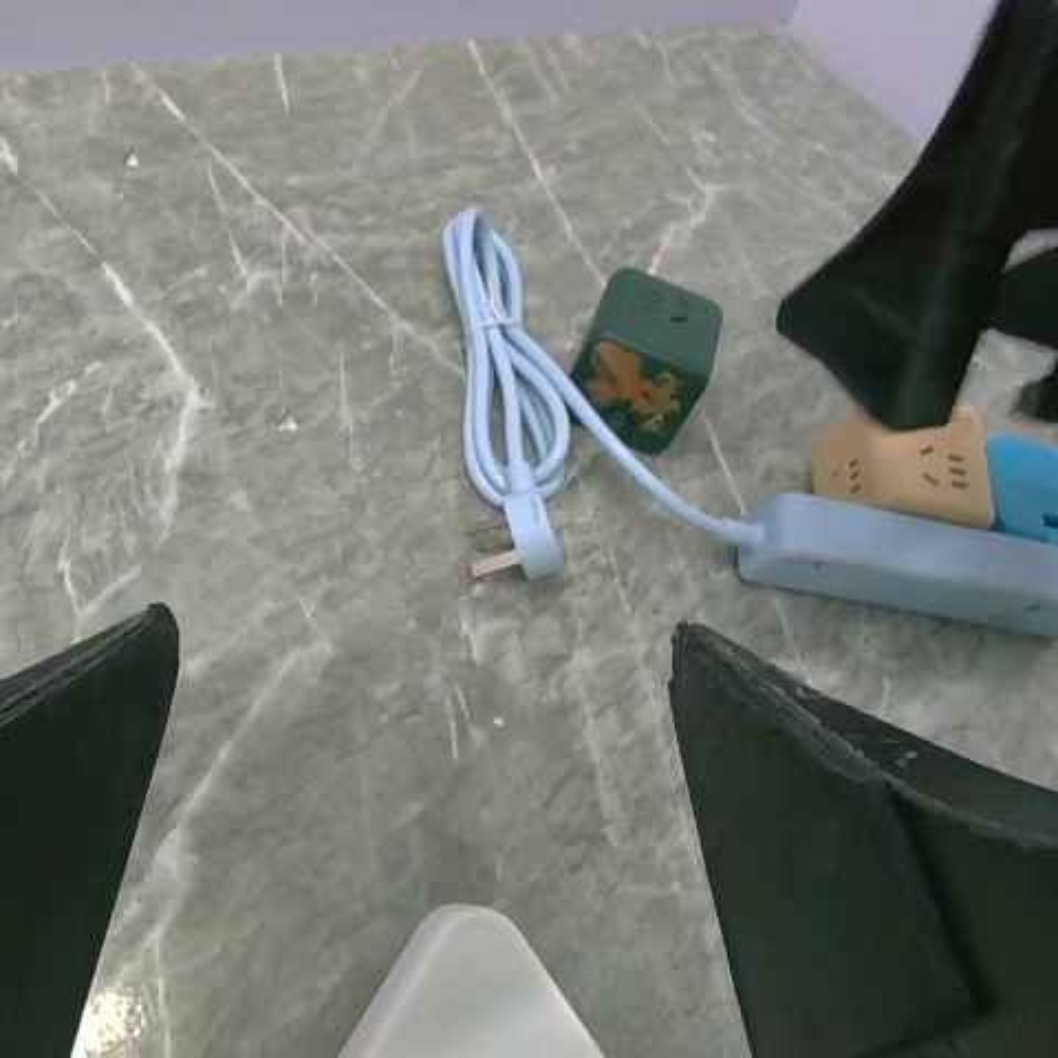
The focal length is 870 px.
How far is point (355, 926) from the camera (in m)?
0.270
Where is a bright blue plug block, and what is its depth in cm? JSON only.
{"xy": [1056, 499], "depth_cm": 39.5}
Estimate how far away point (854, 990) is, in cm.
8.0
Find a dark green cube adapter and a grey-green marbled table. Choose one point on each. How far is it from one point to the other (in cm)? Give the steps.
Dark green cube adapter: pixel (646, 366), depth ≈ 37.8 cm
Grey-green marbled table: pixel (84, 331), depth ≈ 38.4 cm
Gap in the image plane ≈ 25.0 cm
Depth gap = 38.4 - 37.8 = 0.6 cm
Straight-line distance = sqrt(gap in the image plane^2 + depth gap^2) = sqrt(25.0^2 + 0.6^2) = 25.0 cm
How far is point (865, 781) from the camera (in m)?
0.080
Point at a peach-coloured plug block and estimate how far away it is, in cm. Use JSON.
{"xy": [902, 463], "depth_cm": 36.5}
